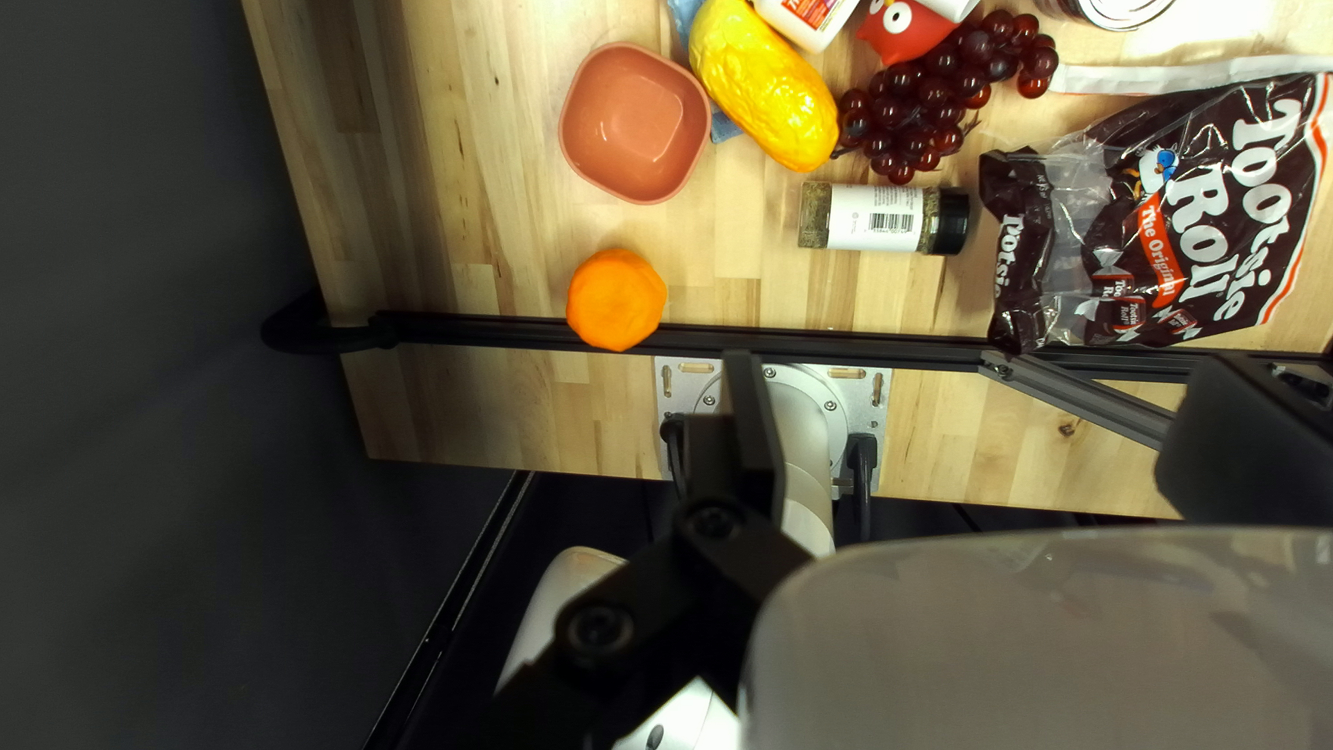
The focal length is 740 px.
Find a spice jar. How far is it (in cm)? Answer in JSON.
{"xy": [858, 217], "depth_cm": 47.3}
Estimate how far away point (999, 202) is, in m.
0.46
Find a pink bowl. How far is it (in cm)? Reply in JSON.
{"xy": [636, 118], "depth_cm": 49.7}
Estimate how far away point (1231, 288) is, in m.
0.46
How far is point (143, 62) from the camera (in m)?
0.48
